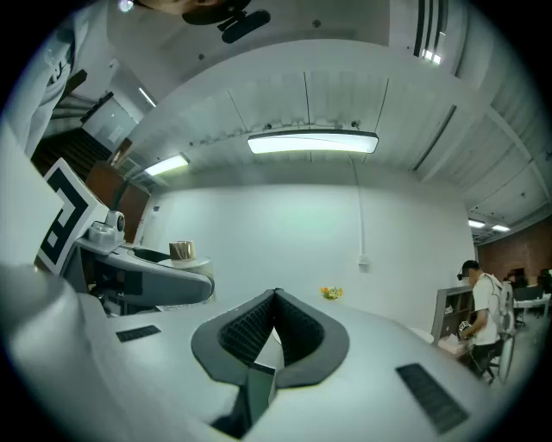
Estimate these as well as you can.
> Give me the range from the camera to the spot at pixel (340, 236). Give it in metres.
1.23
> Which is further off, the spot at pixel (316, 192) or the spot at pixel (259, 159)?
spot at pixel (259, 159)
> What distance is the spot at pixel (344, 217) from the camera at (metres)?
1.29
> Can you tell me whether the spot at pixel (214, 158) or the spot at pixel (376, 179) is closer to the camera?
spot at pixel (376, 179)
